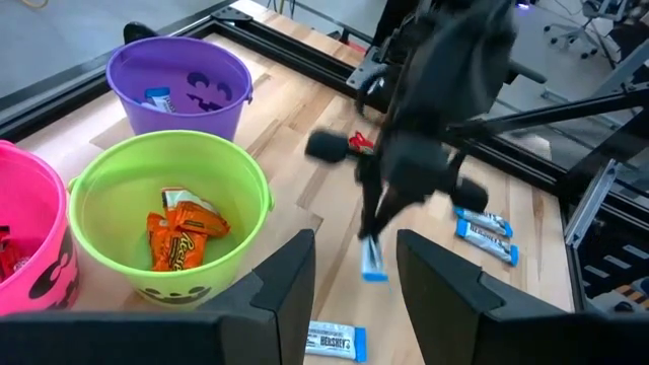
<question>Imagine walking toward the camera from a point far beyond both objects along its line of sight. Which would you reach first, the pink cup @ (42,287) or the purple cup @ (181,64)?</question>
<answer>The purple cup.</answer>
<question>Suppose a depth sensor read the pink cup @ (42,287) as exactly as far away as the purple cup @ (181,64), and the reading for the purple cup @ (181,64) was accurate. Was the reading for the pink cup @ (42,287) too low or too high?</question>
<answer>Too high.</answer>
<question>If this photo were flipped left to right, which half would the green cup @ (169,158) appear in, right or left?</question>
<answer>Right.</answer>
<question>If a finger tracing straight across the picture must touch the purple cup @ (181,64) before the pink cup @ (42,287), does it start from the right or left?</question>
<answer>Right.</answer>
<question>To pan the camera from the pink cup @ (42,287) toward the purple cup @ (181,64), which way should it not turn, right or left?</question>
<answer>Left.</answer>
